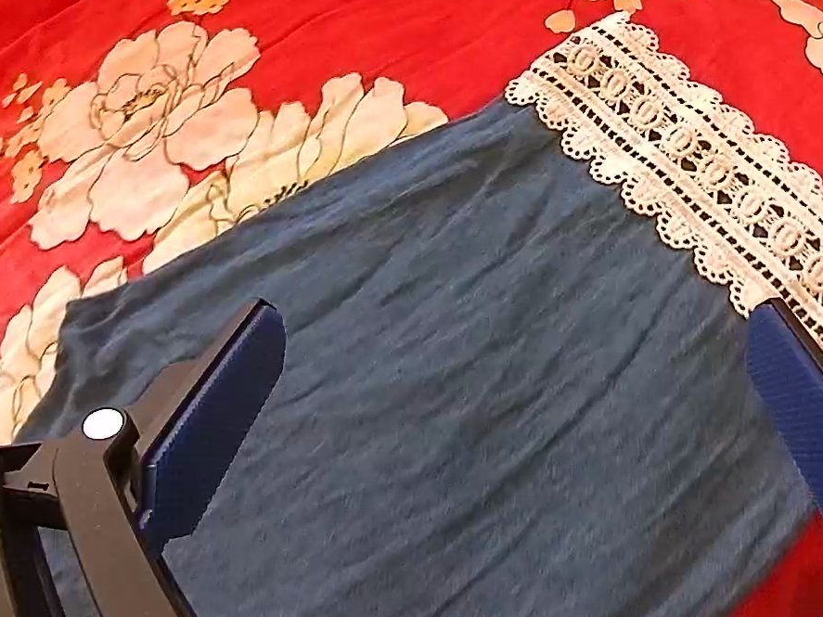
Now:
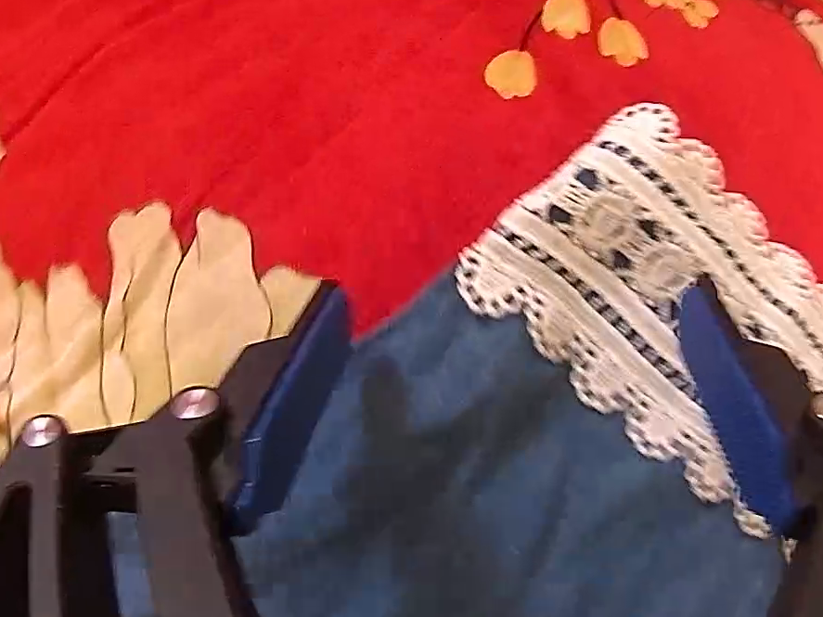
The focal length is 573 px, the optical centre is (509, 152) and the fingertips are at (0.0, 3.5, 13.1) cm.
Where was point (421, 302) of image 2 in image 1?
[487, 107]
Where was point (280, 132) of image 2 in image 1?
[431, 46]
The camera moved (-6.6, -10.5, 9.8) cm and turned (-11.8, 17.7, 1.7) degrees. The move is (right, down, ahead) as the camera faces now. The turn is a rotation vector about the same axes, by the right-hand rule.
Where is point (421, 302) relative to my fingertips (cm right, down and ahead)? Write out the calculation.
Match in image 1: (487, 107)
Lens distortion: small
Corrected for the turn = (487, 107) rotated by (11.8, -17.7, -1.7) degrees = (293, -20)
Shift in y = -20 − 302 = -322 px
Pixels from centre = -20 − 152 = -172 px
Depth = (focal length × move down − pixels from centre × move ahead) ÷ shift = (573 × (-10.5) − (-172) × 9.8) ÷ (-322) = (-6016.5 − (-1685.6)) ÷ (-322) = -4330.9 ÷ (-322) = 13.4 cm
Right of the camera = (x − centre x) × depth ÷ focal length = (421 − 509) × 13.4 ÷ 573 = -2.1 cm
Down from the camera = (y − centre y) × depth ÷ focal length = (302 − 152) × 13.4 ÷ 573 = 3.5 cm
Offset = (right, down, depth) − fingertips = (-2.1, 3.5, 13.4) − (0.0, 3.5, 13.1) = (-2.1, 0.0, 0.3) cm
If I closed now, would that point be between the fingertips? maybe
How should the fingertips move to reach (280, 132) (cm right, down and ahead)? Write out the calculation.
Match in image 1: (431, 46)
Lens distortion: small
Corrected for the turn = (431, 46) rotated by (11.8, -17.7, -1.7) degrees = (217, -96)
Shift in y = -96 − 132 = -228 px
Pixels from centre = -96 − 152 = -248 px
Depth = (focal length × move down − pixels from centre × move ahead) ÷ shift = (573 × (-10.5) − (-248) × 9.8) ÷ (-228) = (-6016.5 − (-2430.4)) ÷ (-228) = -3586.1 ÷ (-228) = 15.7 cm
Right of the camera ≈ -6.6 cm
Down from the camera ≈ -0.6 cm
Offset = (right, down, depth) − fingertips = (-6.6, -0.6, 15.7) − (0.0, 3.5, 13.1) = (-6.6, -4.1, 2.6) cm
If I closed now, would that point be between the fingertips? no
